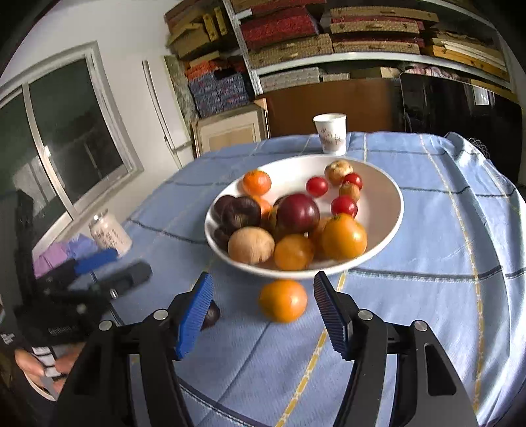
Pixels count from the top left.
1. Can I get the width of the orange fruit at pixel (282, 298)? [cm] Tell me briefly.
Best guess: 3.9 centimeters.
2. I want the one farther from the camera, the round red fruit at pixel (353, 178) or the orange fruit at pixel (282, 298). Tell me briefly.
It's the round red fruit.
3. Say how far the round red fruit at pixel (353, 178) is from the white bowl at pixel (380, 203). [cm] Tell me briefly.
5.3 centimeters
